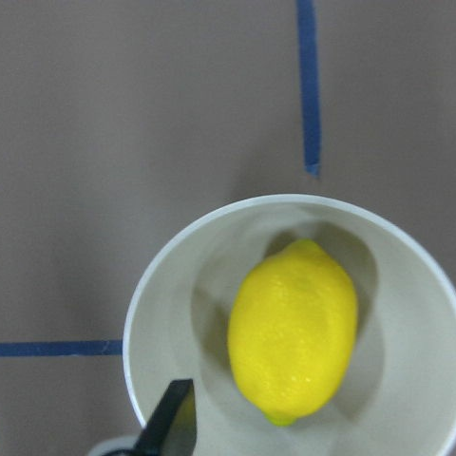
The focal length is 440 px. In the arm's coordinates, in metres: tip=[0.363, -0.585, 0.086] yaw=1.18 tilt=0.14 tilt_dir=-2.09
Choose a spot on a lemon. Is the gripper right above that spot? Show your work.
Lemon: pixel (293, 325)
Spot straight below the gripper: (332, 348)
Error right in the picture ≈ -0.018 m
Error up in the picture ≈ 0.011 m
Picture right, in the arm's axes = (cos(yaw), sin(yaw)) = (cos(1.18), sin(1.18)) = (0.381, 0.925)
Picture up, in the arm's axes = (-sin(yaw), cos(yaw)) = (-0.925, 0.381)
Move = error right × picture right + error up × picture up = -0.018 × (0.381, 0.925) + 0.011 × (-0.925, 0.381) = (-0.017, -0.012) m
New position = tip + move = (0.363, -0.585) + (-0.017, -0.012) = (0.346, -0.597) m
Length of the move = √((-0.017)² + (-0.012)²) = 0.021 m
Lined up (within 0.02 m)? 0.021 ≥ 0.02, so no
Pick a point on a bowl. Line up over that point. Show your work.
Bowl: pixel (396, 404)
Spot straight below the gripper: (332, 348)
Error right in the picture ≈ 0.030 m
Error up in the picture ≈ -0.039 m
Picture right, in the arm's axes = (cos(yaw), sin(yaw)) = (cos(1.18), sin(1.18)) = (0.381, 0.925)
Picture up, in the arm's axes = (-sin(yaw), cos(yaw)) = (-0.925, 0.381)
Move = error right × picture right + error up × picture up = 0.030 × (0.381, 0.925) + (-0.039) × (-0.925, 0.381) = (0.048, 0.013) m
New position = tip + move = (0.363, -0.585) + (0.048, 0.013) = (0.411, -0.572) m
Length of the move = √(0.048² + 0.013²) = 0.050 m
Lined up before the move (within 0.02 m)? 0.050 ≥ 0.02, so no
